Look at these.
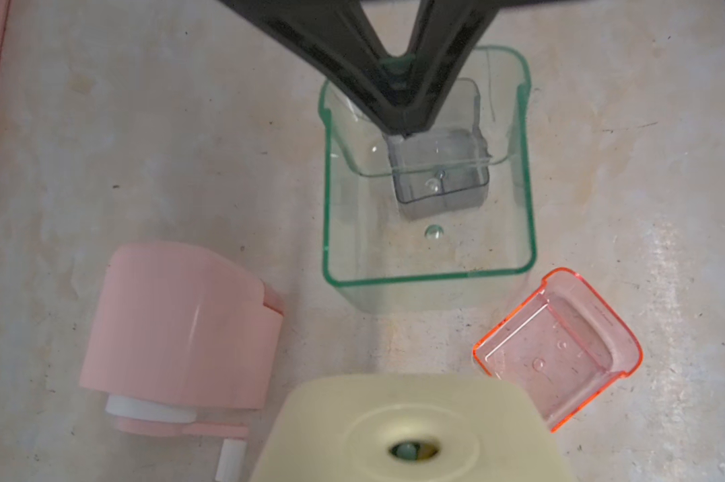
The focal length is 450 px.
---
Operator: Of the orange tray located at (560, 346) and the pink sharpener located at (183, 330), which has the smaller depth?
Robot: the pink sharpener
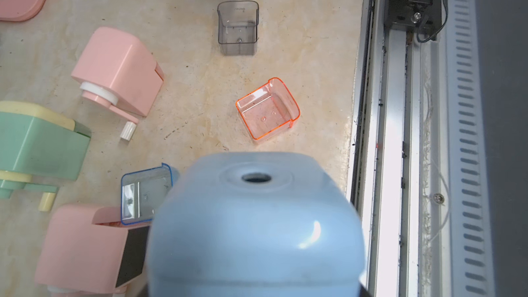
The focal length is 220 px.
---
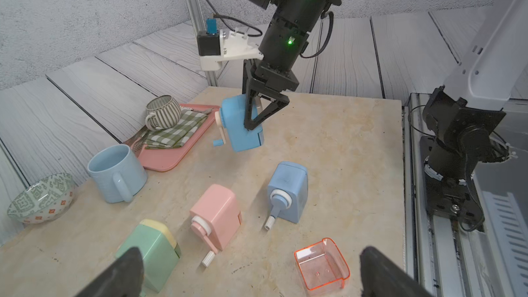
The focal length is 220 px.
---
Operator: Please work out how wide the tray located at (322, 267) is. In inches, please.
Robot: 2.6 inches
